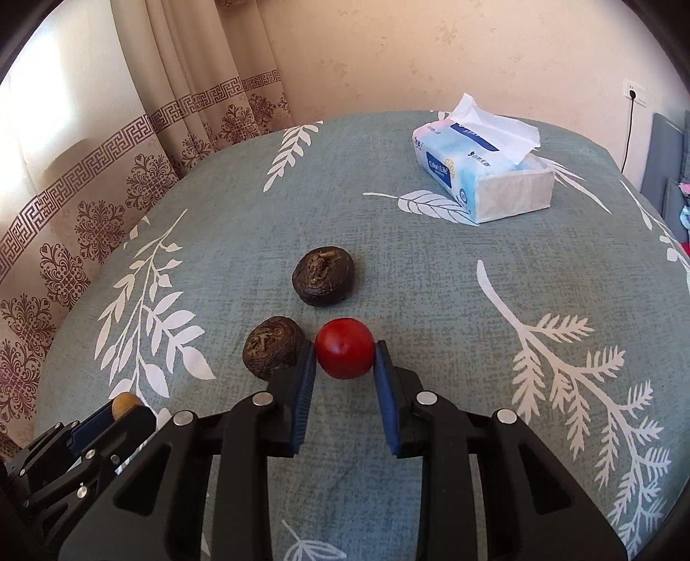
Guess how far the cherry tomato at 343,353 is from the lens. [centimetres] Around 11.3 centimetres.
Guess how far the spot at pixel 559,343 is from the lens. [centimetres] Around 11.5 centimetres.
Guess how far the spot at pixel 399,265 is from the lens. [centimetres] Around 17.9 centimetres.
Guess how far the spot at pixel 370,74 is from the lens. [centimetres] Around 71.5 centimetres.
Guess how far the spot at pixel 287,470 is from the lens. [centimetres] Around 10.9 centimetres.
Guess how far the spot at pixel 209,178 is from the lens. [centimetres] Around 37.2 centimetres.
